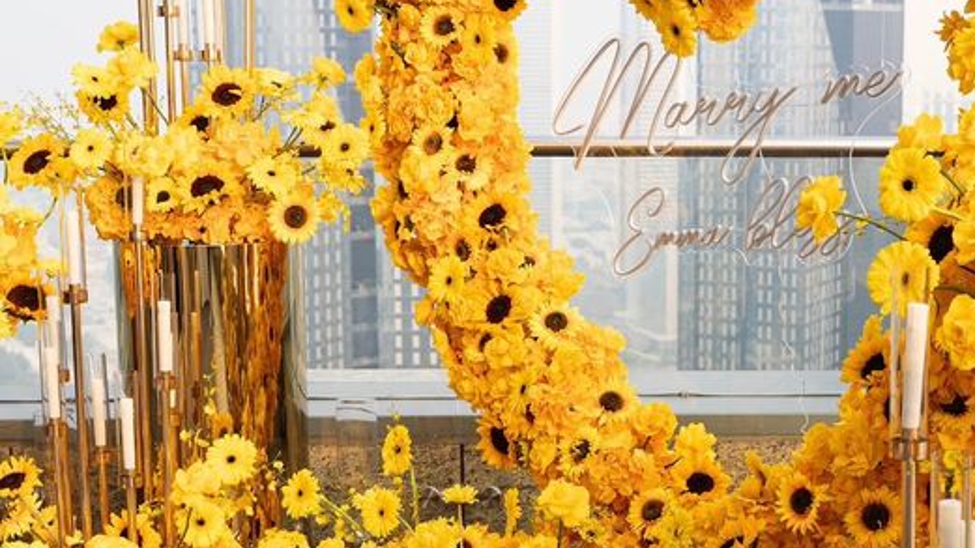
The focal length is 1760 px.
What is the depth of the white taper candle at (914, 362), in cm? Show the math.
Endpoints: (917, 302), (909, 438)
Actual size ≈ 12.3 cm
Size in pixels = sqrt((917 - 909)^2 + (438 - 302)^2) = 136 px
Distance from the camera = focal length * actual size / size in pixels = 1760 * 12.3 / 136 = 159.2 cm
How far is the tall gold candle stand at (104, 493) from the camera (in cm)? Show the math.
Endpoints: (101, 446), (105, 529)
Actual size ≈ 14.1 cm
Size in pixels = sqrt((105 - 101)^2 + (529 - 446)^2) = 83 px
Distance from the camera = focal length * actual size / size in pixels = 1760 * 14.1 / 83 = 299.0 cm
